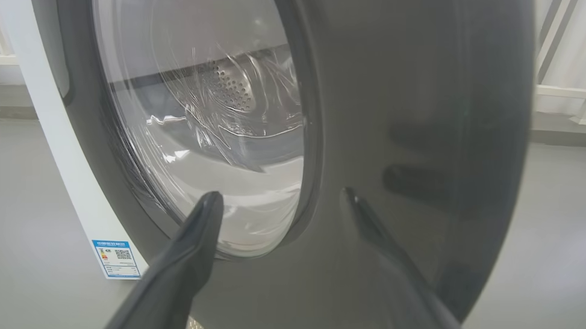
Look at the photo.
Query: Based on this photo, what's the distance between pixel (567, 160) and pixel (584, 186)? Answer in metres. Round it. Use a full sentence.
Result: Measured point to point, pixel (567, 160) and pixel (584, 186) are 0.18 m apart.
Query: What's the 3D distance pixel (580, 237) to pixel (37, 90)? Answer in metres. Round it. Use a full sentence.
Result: A string stretched from pixel (580, 237) to pixel (37, 90) would measure 1.19 m.
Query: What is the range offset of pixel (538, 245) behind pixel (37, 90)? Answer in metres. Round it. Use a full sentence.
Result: Measured from the camera, pixel (538, 245) sits behind pixel (37, 90) by 0.40 m.
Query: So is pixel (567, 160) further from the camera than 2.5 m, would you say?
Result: No.
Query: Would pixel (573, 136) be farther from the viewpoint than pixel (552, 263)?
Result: Yes.
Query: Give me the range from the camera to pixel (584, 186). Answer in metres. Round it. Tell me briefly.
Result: The camera's distance to pixel (584, 186) comes out to 0.98 m.
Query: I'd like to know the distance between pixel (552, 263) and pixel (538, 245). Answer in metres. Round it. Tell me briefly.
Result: The distance of pixel (552, 263) from pixel (538, 245) is about 0.06 m.
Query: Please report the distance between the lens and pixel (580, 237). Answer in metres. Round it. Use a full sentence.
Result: The estimated depth of pixel (580, 237) from the camera is 0.79 m.
